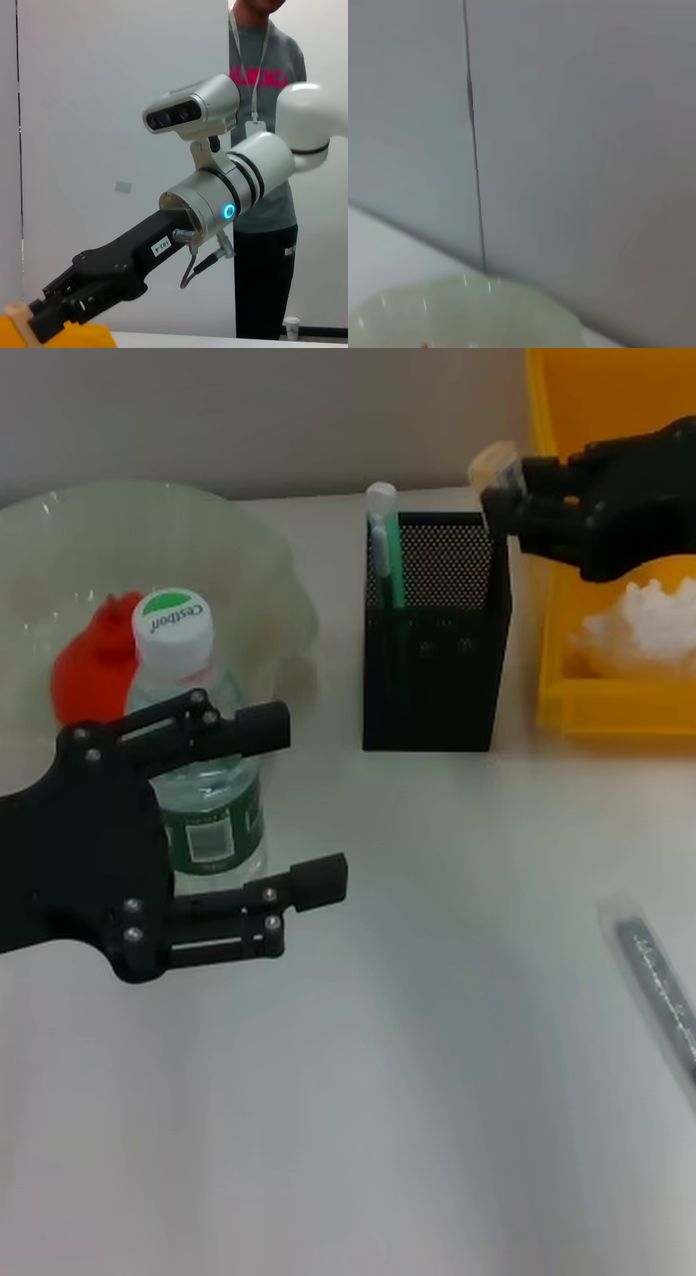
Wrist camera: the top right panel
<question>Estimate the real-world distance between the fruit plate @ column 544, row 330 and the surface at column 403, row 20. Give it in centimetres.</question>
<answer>~33.2 centimetres</answer>
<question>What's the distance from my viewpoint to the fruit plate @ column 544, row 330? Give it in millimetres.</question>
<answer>Roughly 456 millimetres.</answer>
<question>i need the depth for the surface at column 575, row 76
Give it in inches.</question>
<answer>Somewhere near 17.6 inches.</answer>
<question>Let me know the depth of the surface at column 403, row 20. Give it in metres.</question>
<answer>Roughly 0.557 metres from the viewpoint.</answer>
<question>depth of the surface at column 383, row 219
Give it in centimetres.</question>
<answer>Roughly 72.1 centimetres from the viewpoint.</answer>
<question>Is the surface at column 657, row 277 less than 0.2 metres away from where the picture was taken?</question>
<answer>Nope</answer>
